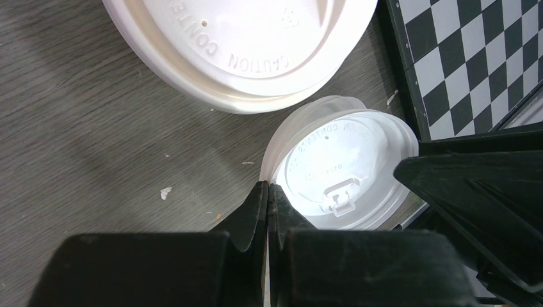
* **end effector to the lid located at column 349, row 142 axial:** 2.2 cm
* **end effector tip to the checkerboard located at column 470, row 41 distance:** 28.1 cm
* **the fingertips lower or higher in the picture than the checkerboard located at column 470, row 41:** lower
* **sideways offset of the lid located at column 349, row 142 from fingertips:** right 4.6 cm
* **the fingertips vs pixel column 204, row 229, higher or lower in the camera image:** higher
